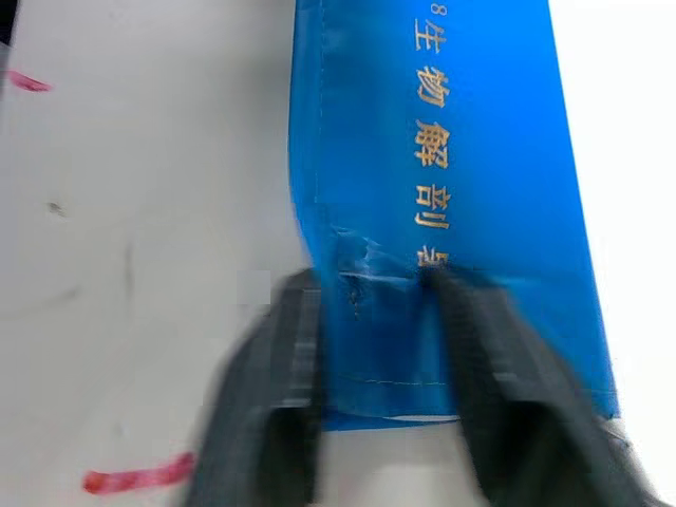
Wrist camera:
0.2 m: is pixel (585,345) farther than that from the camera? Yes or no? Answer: no
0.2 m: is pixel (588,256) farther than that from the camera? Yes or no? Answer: no
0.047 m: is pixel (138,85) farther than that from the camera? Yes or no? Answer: yes
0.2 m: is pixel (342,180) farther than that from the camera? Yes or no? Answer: no
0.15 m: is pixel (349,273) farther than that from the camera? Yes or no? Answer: no
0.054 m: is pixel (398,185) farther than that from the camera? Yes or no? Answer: yes
